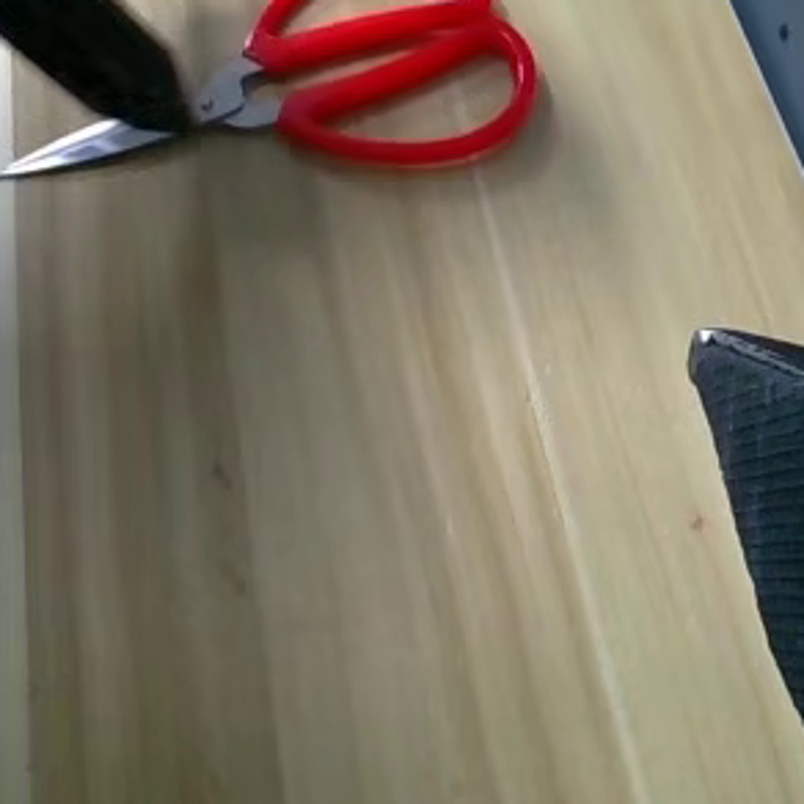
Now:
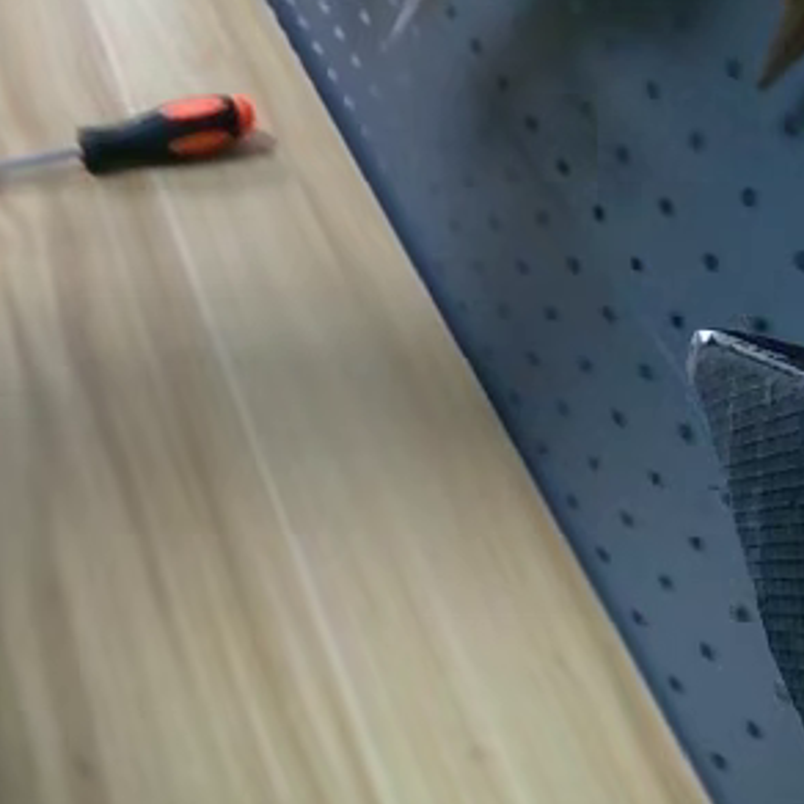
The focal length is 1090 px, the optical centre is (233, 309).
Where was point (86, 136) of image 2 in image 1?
out of view
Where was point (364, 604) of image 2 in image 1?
[580, 330]
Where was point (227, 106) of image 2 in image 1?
out of view
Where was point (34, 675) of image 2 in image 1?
[174, 369]
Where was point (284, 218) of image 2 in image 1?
out of view
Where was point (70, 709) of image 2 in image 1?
[212, 410]
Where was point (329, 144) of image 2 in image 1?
out of view
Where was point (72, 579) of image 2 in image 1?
[228, 264]
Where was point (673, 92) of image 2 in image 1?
out of view
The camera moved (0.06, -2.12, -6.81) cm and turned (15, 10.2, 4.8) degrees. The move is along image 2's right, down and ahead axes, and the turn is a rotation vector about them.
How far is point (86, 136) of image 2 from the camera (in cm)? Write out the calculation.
In image 1: out of view, so can't triangulate
Estimated depth ≈ 49.9 cm
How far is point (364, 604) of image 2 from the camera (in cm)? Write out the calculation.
In image 1: (580, 330)
Lens distortion: small
Without the rotation = (580, 330) rotated by (-15, -10.2, -4.8) degrees = (396, 596)
Shift in x = 396 − 364 = 32 px
Pixels from centre = 396 − 233 = 163 px
Depth = (focal length × move right − pixels from centre × move ahead) / shift = (1090 × 0.06 − 163 × (-6.81)) / 32 = (65.4 − (-1110.03)) / 32 = 1175.43 / 32 = 36.7 cm
